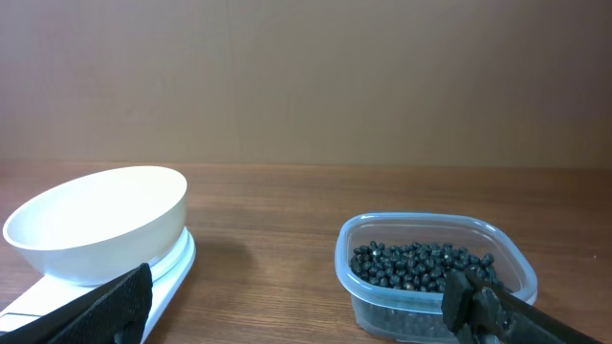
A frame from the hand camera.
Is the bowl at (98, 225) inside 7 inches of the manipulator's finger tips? no
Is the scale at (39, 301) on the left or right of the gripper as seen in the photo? left
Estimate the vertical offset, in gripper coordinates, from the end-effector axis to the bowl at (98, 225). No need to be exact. down by 15 centimetres
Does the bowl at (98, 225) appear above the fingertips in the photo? yes
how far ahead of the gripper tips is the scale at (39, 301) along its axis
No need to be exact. ~15 centimetres
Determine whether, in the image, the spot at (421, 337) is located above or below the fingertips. below
